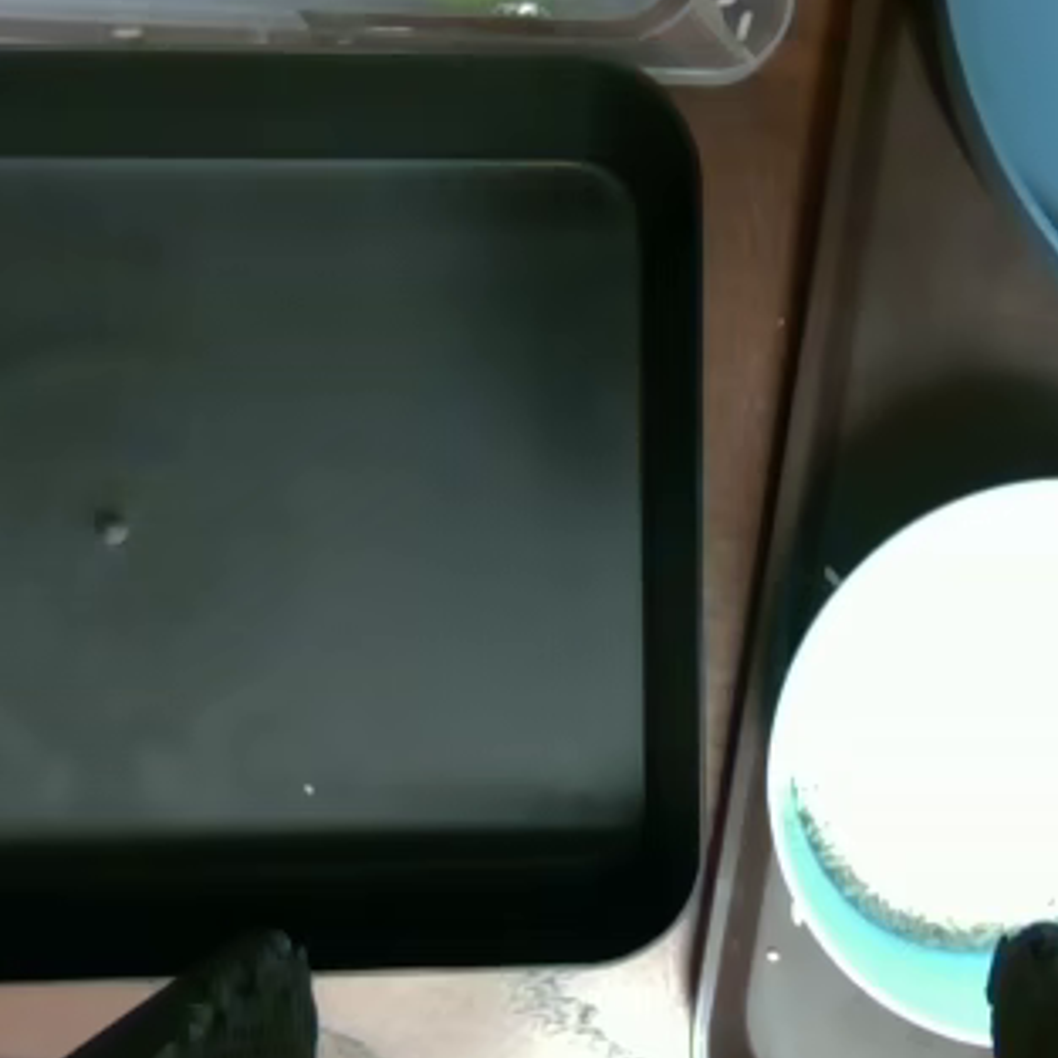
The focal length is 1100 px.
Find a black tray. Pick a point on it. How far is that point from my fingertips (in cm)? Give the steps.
Where the fingertips would meet: at (632, 986), depth ≈ 9.5 cm
Black tray: at (130, 393), depth ≈ 25.4 cm
Forward = object depth − fingertip depth = 25.4 − 9.5 = 15.9 cm
Right of the fingertips ≈ -11.8 cm
Down from the fingertips ≈ -8.1 cm
Straight-line distance = √(forward² + right² + down²) = √(15.9² + (-11.8)² + (-8.1)²) = 21.4 cm
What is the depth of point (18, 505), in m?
0.255
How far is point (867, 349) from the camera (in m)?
0.263
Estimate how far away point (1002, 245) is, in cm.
26.3
